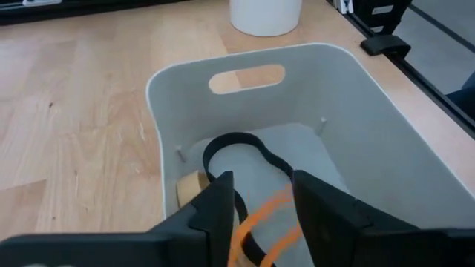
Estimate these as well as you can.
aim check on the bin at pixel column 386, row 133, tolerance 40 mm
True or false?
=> false
